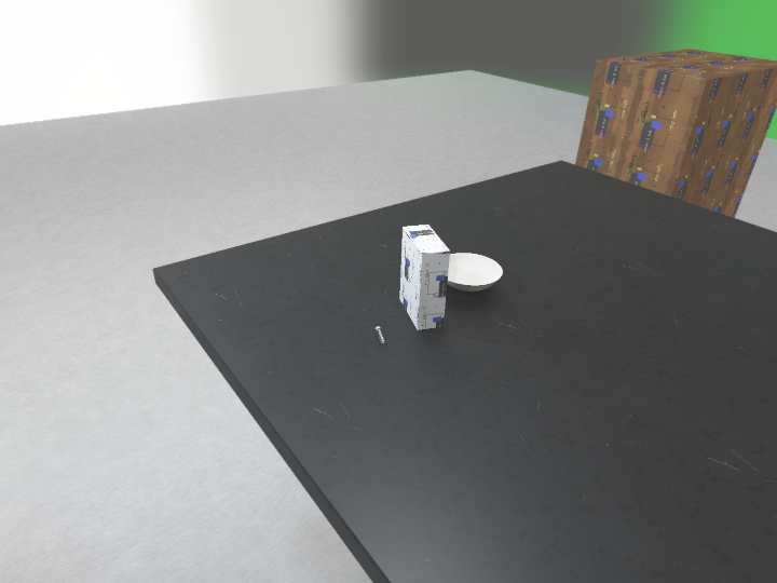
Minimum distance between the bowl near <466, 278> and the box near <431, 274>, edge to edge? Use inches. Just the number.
1.2

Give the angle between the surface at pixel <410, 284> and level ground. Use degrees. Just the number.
90

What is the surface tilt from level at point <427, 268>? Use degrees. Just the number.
90

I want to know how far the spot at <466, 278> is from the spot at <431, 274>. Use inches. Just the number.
6.7

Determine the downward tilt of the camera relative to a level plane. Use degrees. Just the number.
31

